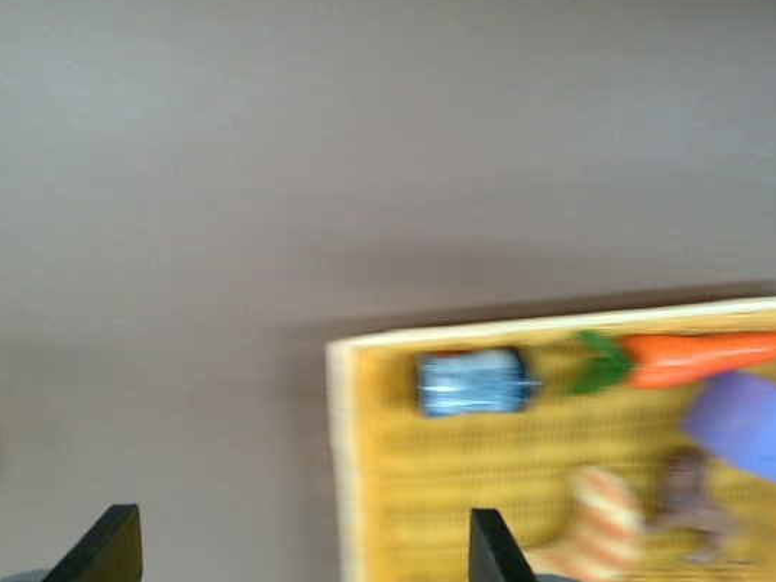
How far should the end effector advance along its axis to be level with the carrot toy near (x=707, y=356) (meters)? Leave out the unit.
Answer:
0.243
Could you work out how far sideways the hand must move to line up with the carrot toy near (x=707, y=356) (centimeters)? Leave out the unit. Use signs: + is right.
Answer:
27.7
